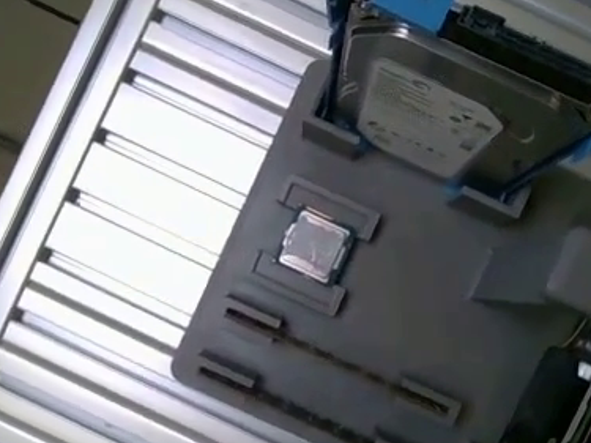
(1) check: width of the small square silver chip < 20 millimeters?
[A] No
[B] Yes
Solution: [A] No
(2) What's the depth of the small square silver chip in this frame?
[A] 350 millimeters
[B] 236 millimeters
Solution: [A] 350 millimeters
